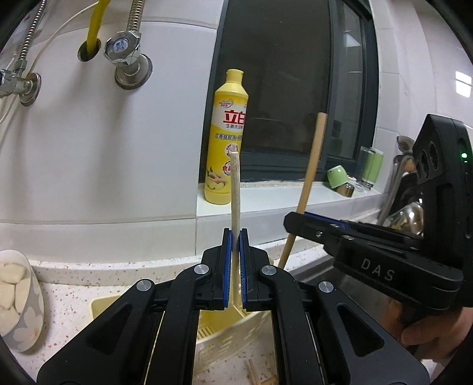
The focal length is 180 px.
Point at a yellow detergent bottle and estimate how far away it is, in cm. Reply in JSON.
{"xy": [230, 99], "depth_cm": 26.6}
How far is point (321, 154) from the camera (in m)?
0.52
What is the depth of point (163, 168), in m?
0.24
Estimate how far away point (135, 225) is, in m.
0.25
